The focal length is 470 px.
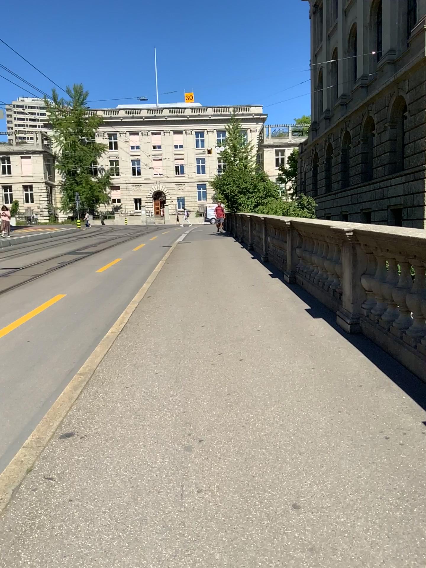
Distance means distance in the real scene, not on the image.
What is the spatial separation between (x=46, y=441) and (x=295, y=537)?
5.38ft

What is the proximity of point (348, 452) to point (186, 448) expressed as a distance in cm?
89

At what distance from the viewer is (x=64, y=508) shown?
7.31ft

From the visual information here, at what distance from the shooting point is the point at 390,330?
13.0 ft

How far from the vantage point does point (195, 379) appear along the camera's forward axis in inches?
143

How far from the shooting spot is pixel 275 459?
8.28 ft

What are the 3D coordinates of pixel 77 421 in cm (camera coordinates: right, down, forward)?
(-88, 90, 307)

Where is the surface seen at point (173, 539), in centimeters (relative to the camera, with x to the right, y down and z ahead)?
(-17, 107, 198)

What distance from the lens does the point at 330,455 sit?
2523mm

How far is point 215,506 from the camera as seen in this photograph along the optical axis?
7.12 feet

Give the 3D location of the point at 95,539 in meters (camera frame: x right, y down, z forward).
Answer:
(-0.50, 1.09, 2.00)

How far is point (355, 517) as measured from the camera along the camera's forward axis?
2031 mm

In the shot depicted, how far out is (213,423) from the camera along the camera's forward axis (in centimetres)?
299

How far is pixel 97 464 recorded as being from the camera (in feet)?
8.50

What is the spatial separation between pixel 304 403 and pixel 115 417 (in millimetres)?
1249
